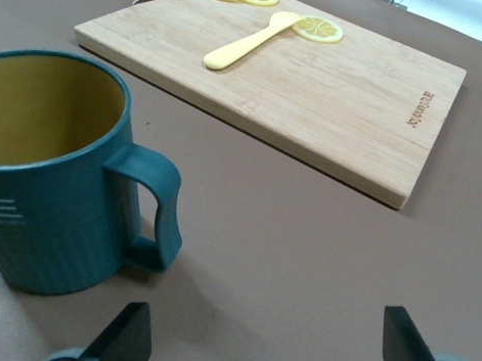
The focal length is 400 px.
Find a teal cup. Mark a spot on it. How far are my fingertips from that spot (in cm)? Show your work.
Where the fingertips would meet: pixel (267, 327), depth: about 16.4 cm
Teal cup: pixel (54, 167), depth: about 14.5 cm
Ahead = object depth - fingertip depth = 14.5 - 16.4 = -1.9 cm
Right of the fingertips: about -7.7 cm
Down from the fingertips: about -6.6 cm
Total distance = sqrt(ahead^2 + right^2 + down^2) = sqrt((-1.9)^2 + (-7.7)^2 + (-6.6)^2) = 10.3 cm
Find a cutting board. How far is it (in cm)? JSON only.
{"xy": [356, 106], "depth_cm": 35.0}
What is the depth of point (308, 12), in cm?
46.9
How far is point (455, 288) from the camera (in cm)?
25.3
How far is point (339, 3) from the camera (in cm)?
51.7
